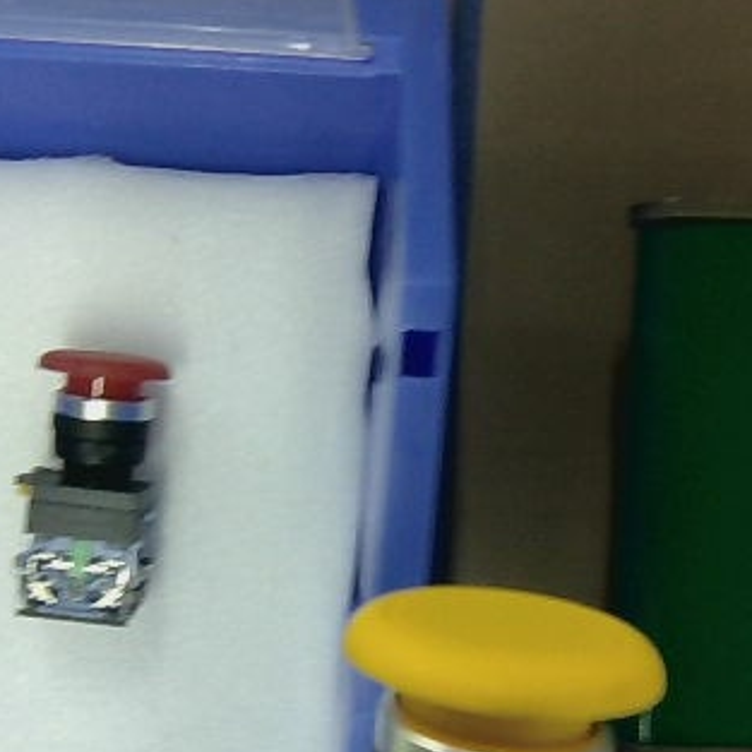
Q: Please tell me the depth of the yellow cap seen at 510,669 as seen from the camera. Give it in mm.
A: 131
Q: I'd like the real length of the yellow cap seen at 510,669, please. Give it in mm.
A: 40
